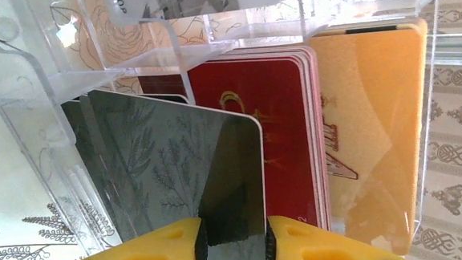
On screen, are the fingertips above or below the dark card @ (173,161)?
below
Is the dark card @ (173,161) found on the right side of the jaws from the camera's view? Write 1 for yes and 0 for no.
0
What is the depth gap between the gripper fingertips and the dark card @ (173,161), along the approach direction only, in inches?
0.3 in
